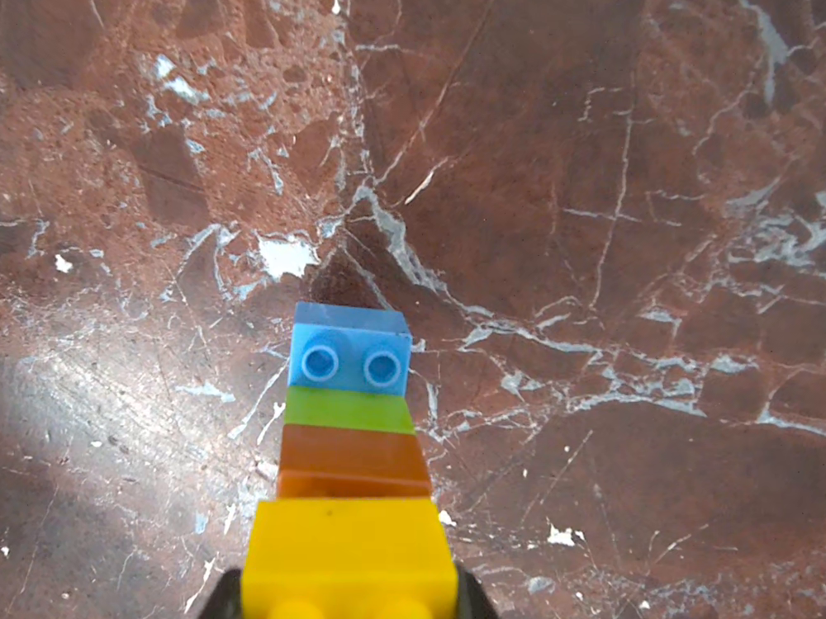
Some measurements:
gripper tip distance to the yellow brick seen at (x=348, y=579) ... 1.6 cm
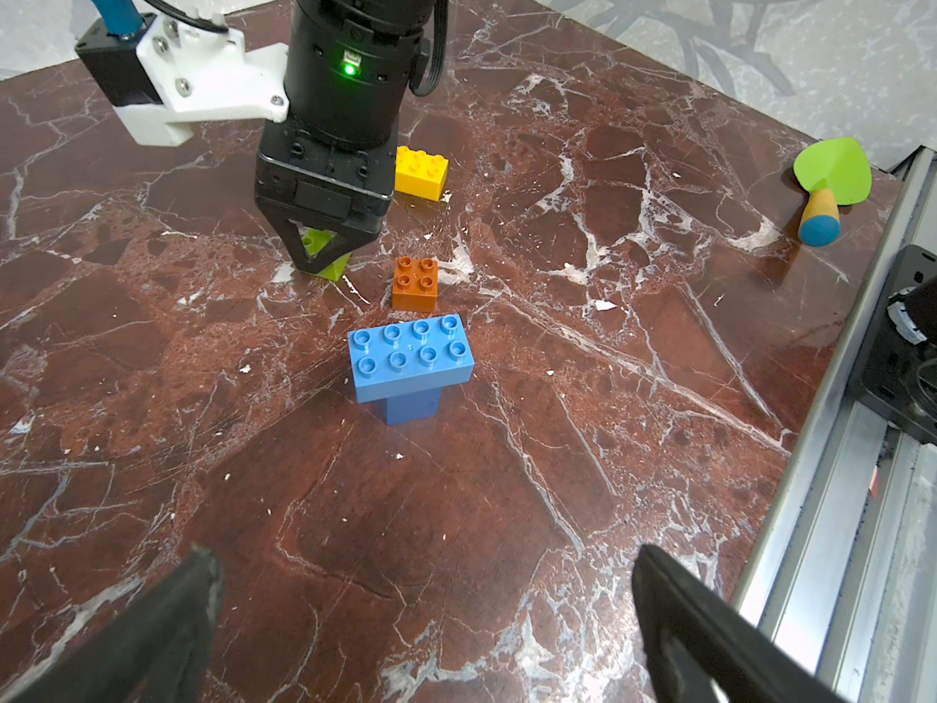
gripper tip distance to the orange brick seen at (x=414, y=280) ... 21.6 cm
